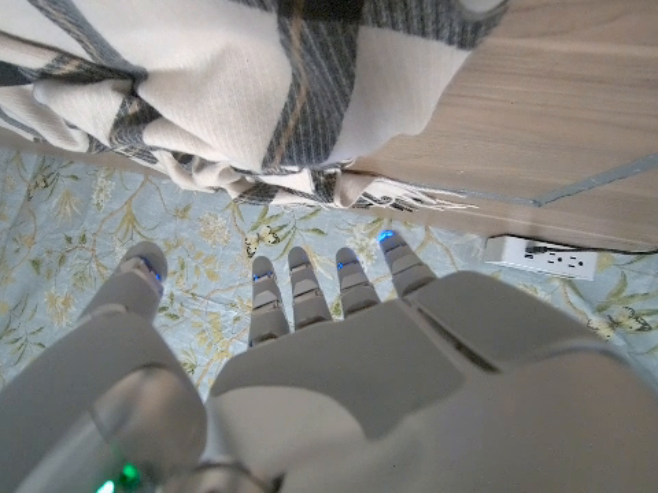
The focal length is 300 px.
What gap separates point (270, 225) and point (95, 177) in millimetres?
508

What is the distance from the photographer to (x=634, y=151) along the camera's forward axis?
24.3 cm

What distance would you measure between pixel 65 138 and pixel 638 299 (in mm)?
906

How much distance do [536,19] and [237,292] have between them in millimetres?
644

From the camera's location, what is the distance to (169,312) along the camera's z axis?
69.0 cm

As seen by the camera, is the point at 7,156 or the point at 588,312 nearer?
the point at 588,312

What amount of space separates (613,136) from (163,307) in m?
0.773

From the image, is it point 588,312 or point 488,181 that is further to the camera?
point 588,312

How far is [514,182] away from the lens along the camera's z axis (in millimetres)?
342

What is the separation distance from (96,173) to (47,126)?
0.561m

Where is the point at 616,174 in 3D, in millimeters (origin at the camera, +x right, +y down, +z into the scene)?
(221, -51, 284)

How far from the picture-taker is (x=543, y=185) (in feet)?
1.105

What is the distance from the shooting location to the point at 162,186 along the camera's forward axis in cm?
71.7

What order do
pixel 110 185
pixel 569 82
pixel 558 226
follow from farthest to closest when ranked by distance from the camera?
pixel 110 185
pixel 558 226
pixel 569 82

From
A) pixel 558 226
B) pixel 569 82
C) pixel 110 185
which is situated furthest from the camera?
pixel 110 185

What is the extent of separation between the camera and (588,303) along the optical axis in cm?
65.2

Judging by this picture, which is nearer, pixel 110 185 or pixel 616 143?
pixel 616 143

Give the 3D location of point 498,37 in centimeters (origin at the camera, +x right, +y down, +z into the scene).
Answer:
(7.5, -8.7, 15.6)

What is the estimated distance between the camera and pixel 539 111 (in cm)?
21.0

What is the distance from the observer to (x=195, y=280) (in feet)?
2.272

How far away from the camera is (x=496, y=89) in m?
0.194

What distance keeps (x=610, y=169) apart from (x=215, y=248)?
644mm

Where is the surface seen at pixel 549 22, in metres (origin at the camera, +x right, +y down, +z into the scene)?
(0.088, -0.085, 0.145)
